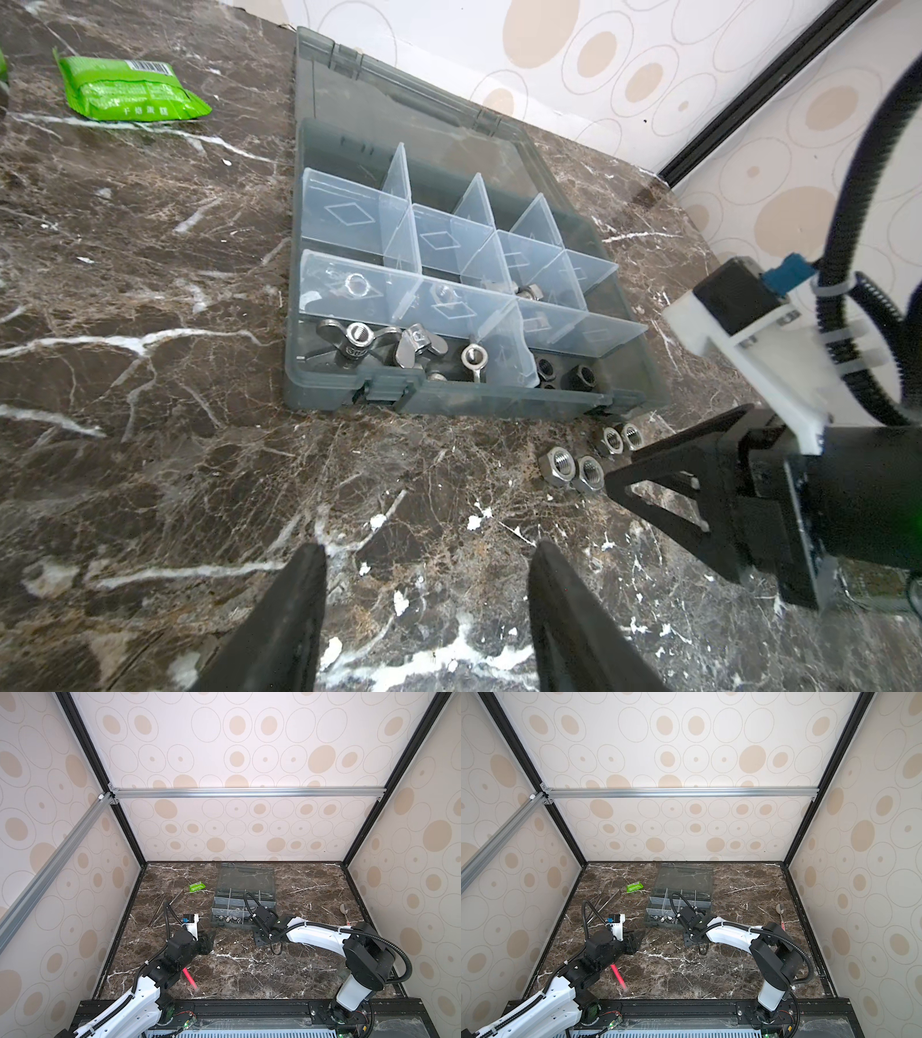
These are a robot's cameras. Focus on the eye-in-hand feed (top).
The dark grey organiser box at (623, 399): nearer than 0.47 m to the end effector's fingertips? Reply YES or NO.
YES
